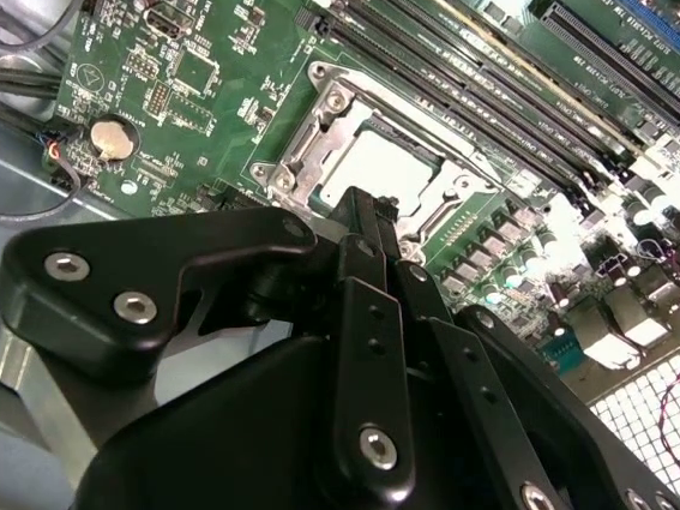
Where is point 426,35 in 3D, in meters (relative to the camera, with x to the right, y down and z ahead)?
(0.034, -0.086, 0.183)

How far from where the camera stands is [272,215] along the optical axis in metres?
0.11

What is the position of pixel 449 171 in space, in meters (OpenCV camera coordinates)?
(0.049, -0.038, 0.215)

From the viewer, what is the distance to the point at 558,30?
6.82 inches

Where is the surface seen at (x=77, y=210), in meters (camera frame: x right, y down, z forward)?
(-0.132, -0.022, 0.234)

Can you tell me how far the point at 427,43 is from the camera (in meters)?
0.18

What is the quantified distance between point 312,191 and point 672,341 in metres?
0.19

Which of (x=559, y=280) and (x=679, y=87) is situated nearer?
(x=679, y=87)

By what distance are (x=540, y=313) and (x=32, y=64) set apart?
0.29 meters

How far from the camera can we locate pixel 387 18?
7.09 inches

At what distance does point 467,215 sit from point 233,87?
0.411ft

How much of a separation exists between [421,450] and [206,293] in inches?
1.94

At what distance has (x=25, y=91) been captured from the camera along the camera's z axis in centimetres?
22.0

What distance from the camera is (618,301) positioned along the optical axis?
24.9 centimetres

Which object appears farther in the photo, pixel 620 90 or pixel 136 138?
pixel 136 138

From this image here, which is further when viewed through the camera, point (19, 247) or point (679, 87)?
point (679, 87)

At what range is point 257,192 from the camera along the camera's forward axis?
0.772 ft

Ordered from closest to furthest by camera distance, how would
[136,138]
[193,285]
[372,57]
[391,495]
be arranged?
[391,495]
[193,285]
[372,57]
[136,138]

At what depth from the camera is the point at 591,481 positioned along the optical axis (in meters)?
0.09

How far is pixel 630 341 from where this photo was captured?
241 millimetres

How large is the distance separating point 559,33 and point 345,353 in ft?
0.52

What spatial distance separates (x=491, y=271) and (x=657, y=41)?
4.90 inches

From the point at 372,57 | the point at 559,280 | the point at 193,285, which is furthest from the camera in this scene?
the point at 559,280
